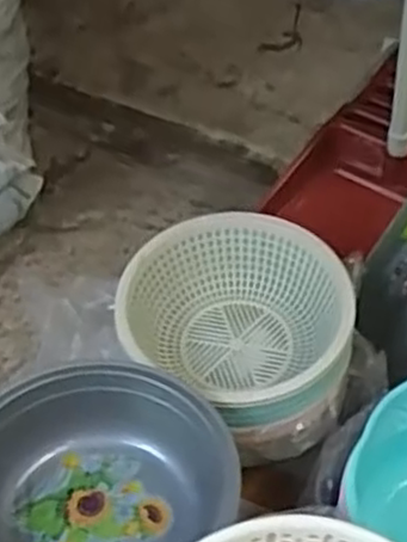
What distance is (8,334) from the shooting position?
1.55m

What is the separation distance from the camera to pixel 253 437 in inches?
30.83

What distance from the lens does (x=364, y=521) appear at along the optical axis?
764mm

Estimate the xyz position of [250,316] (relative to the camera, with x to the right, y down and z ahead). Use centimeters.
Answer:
(5.2, 5.2, 90.7)

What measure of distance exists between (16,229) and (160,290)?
33.28 inches

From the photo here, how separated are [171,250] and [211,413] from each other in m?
0.24

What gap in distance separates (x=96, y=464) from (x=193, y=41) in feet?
4.64

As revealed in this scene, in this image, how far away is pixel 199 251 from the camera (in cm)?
90.6

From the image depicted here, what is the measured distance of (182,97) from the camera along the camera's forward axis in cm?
192.4

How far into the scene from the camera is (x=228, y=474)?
2.198 ft

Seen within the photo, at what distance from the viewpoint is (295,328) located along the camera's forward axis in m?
0.89

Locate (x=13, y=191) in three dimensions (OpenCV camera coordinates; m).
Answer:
(-0.358, -0.146, 1.605)

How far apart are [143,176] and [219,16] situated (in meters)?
0.55

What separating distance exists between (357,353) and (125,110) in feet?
4.06

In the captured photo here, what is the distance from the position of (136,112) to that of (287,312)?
3.856ft

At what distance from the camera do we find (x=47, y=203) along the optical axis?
1.72 m

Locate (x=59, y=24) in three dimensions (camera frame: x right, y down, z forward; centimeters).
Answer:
(-35.5, -60.7, 214.3)

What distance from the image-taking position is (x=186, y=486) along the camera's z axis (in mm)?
731
